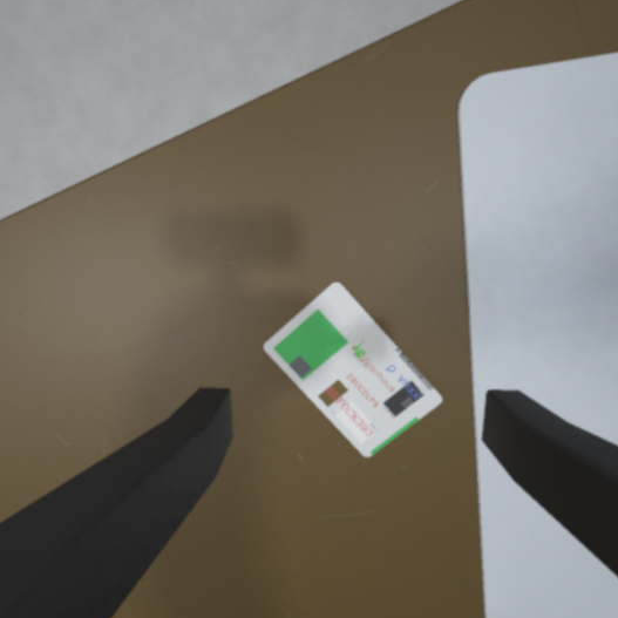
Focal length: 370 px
Please tell me the depth of the card seen at (352, 371) as seen from the camera.
(A) 0.199 metres (B) 0.112 metres (C) 0.353 metres
Answer: (A)
As seen in the photo, which lies farther from the camera: point (352, 599) or point (446, 12)?
(A) point (446, 12) (B) point (352, 599)
Answer: (B)
Would you say point (343, 93) sits under 0.08 metres away from the camera?
(A) Yes (B) No
Answer: (B)
How far does point (381, 171) lie from the point of view of this shot?
(A) 0.179 metres (B) 0.042 metres (C) 0.086 metres (D) 0.020 metres
Answer: (A)
Estimate the real-world distance between point (381, 171) and the card seen at (352, 371).
(A) 0.206 metres (B) 0.102 metres (C) 0.417 metres (D) 0.050 metres
Answer: (B)
Not the pixel distance, the real one: how far is point (446, 12) from point (518, 83)?
(A) 0.012 metres (B) 0.090 metres (C) 0.045 metres (D) 0.023 metres
Answer: (C)
What's the camera depth reading for point (593, 137)?
(A) 0.102 metres (B) 0.274 metres (C) 0.449 metres (D) 0.167 metres
Answer: (D)
Please report the distance between the lens and point (518, 83).
(A) 0.165 metres (B) 0.103 metres (C) 0.064 metres (D) 0.040 metres
Answer: (A)
